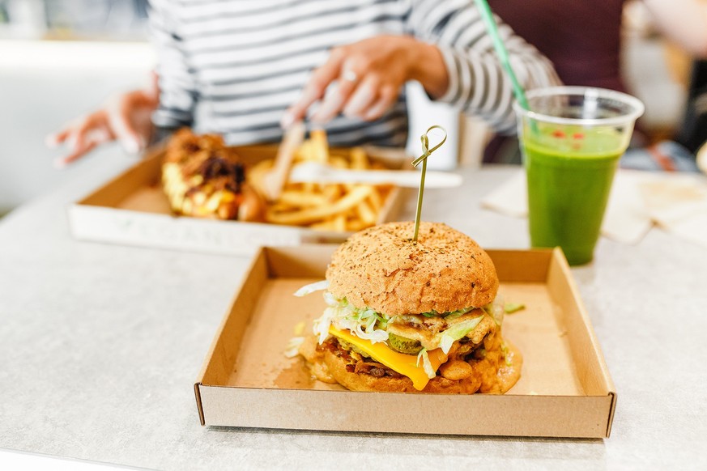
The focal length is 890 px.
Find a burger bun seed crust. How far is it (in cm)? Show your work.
Position in the image: (412, 270)
Edge pixels: (328, 267), (495, 273)
Size in pixels = √((495 - 328)² + (273 - 267)²) = 167 px
True size ≈ 9.4 cm
Depth = focal length · true size / size in pixels = 890 · 9.4 / 167 = 50.1 cm
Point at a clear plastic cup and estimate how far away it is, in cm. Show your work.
Position in the image: (572, 161)
Edge pixels: (569, 263), (584, 86)
Size in pixels = √((584 - 569)² + (263 - 86)²) = 178 px
True size ≈ 12.8 cm
Depth = focal length · true size / size in pixels = 890 · 12.8 / 178 = 64.0 cm
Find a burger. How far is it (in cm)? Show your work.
Position in the image: (410, 315)
Edge pixels: (297, 294), (519, 354)
Size in pixels = √((519 - 297)² + (354 - 294)²) = 230 px
True size ≈ 13.0 cm
Depth = focal length · true size / size in pixels = 890 · 13.0 / 230 = 50.3 cm
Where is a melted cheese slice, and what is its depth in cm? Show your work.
Position in the image: (394, 358)
Edge pixels: (329, 333), (436, 371)
Size in pixels = √((436 - 329)² + (371 - 333)²) = 114 px
True size ≈ 6.4 cm
Depth = focal length · true size / size in pixels = 890 · 6.4 / 114 = 50.0 cm
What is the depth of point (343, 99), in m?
0.71
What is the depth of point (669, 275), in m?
0.66
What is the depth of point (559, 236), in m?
0.66
